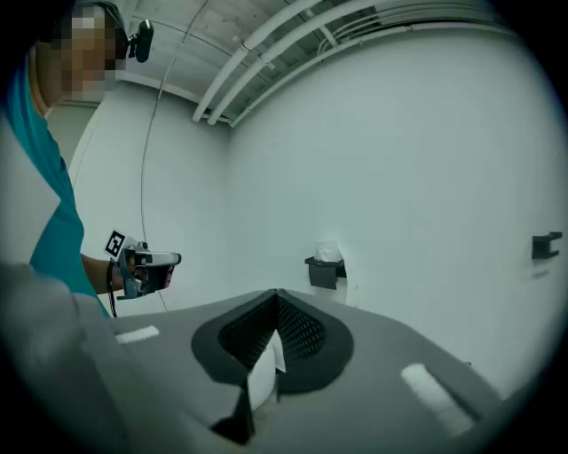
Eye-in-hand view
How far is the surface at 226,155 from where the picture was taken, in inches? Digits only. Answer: 56.2
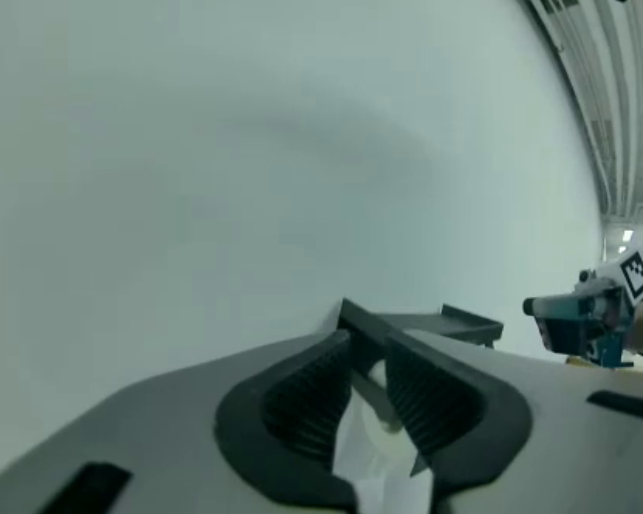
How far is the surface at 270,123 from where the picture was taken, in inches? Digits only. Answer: 7.7
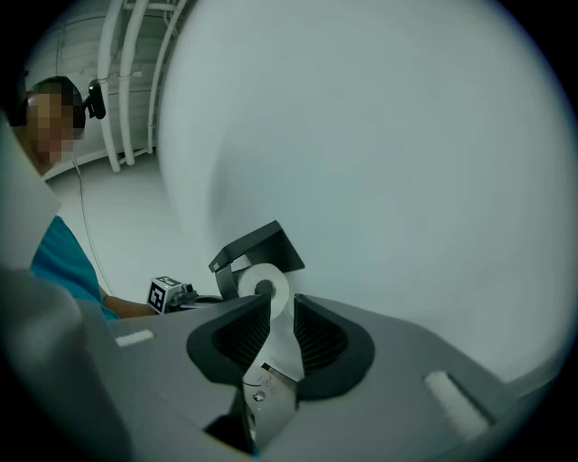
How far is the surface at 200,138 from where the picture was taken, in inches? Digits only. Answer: 13.5
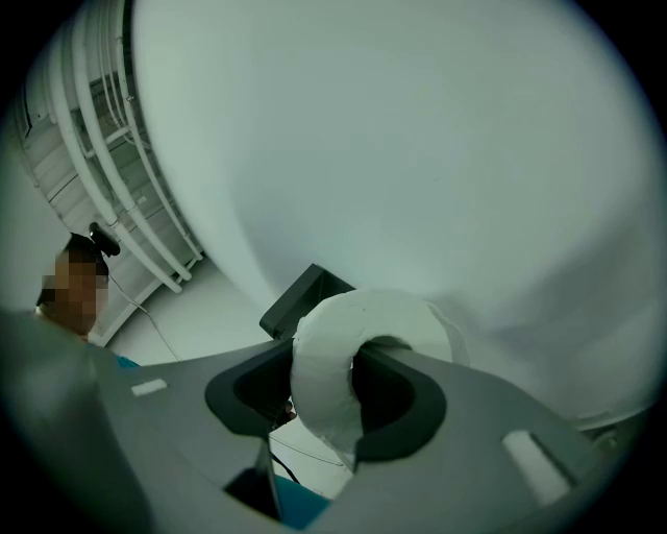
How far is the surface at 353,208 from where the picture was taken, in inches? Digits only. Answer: 5.2
